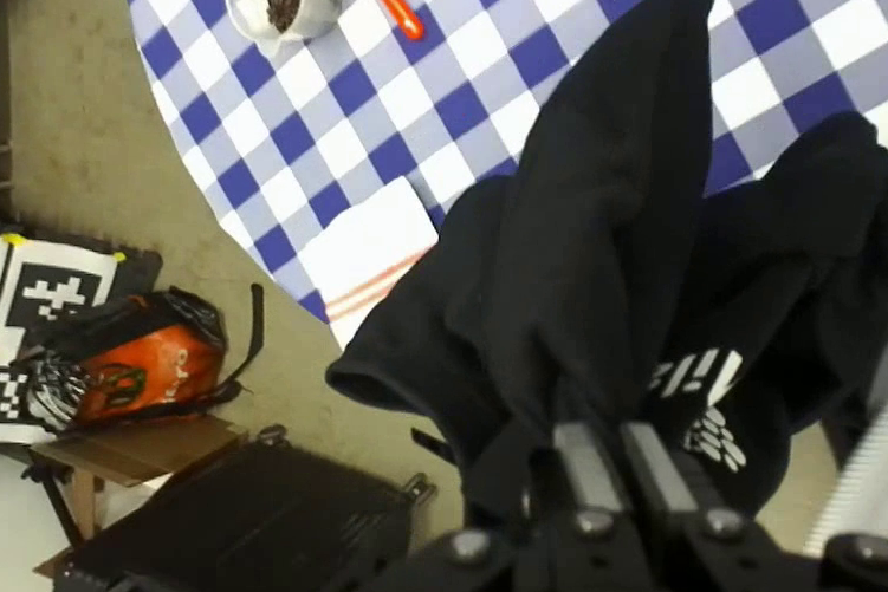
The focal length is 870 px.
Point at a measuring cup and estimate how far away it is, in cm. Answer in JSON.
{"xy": [261, 31], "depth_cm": 81.3}
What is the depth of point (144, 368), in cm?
175.0
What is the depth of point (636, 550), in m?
0.122
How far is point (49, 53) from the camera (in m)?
1.857
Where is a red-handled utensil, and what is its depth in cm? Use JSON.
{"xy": [409, 23], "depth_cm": 79.1}
